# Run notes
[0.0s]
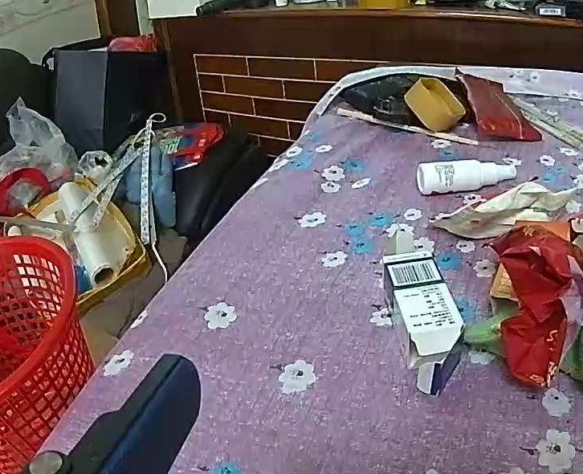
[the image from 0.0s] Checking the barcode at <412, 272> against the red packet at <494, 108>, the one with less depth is the barcode.
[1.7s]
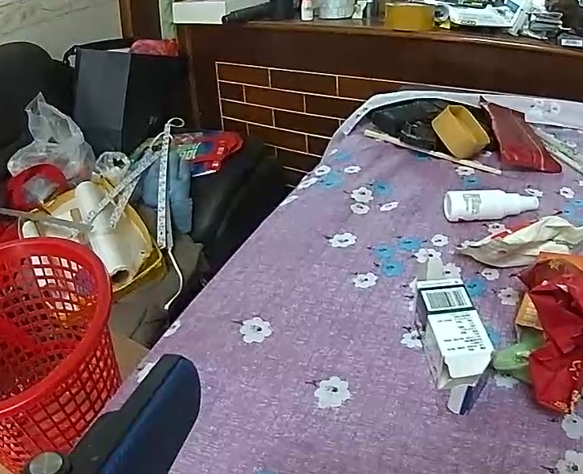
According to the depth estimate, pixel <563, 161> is 57 centimetres from the camera.
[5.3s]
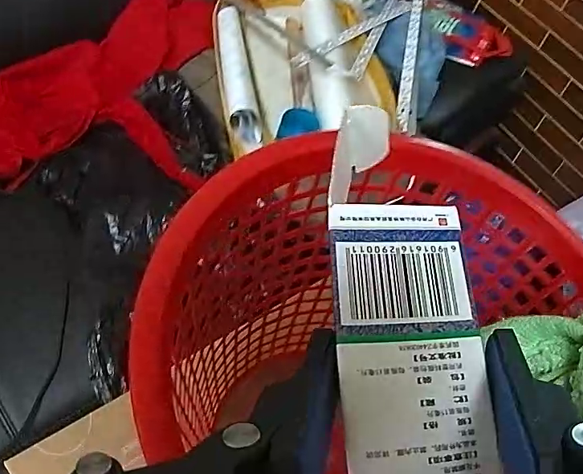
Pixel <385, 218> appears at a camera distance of 12 centimetres.
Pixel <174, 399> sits 13 centimetres from the camera.
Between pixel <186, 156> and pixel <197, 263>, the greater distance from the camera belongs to pixel <186, 156>.
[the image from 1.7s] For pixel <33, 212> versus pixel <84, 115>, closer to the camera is pixel <33, 212>.
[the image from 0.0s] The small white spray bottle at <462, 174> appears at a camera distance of 44 centimetres.
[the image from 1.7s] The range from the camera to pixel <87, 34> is 151 centimetres.
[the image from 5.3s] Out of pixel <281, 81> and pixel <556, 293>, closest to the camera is pixel <556, 293>.
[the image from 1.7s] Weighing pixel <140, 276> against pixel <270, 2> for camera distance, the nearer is pixel <140, 276>.
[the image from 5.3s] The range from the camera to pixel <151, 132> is 65 centimetres.
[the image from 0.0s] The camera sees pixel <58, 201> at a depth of 98 centimetres.
